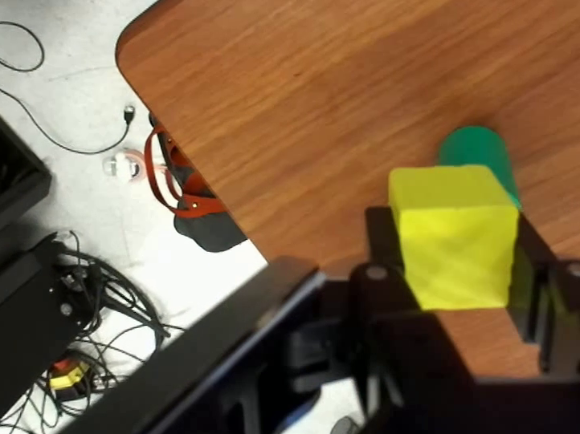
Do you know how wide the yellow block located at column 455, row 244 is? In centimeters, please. Approximately 3.1 cm
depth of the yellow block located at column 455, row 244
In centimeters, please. Approximately 14.7 cm
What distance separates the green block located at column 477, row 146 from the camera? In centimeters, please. Approximately 23.7 cm
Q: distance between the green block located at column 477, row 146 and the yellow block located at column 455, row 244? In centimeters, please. Approximately 9.8 cm
